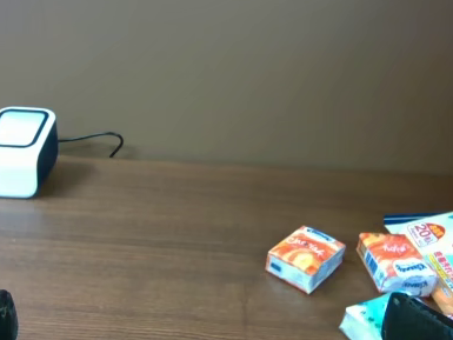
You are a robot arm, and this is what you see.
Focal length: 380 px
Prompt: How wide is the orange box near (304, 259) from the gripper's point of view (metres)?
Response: Something like 0.058 metres.

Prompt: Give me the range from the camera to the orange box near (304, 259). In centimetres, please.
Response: Depth: 37.3 centimetres.

